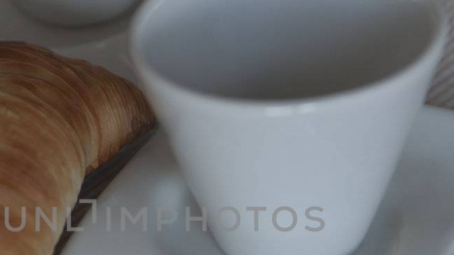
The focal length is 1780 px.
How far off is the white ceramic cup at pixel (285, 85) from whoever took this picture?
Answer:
17.2 inches
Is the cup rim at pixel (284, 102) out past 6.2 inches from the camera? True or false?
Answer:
True
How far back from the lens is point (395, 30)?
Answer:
16.1 inches
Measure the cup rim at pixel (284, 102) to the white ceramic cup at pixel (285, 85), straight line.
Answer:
2.4 inches
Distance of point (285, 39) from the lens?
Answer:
17.0 inches
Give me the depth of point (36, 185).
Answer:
16.4 inches
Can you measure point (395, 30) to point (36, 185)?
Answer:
3.6 inches
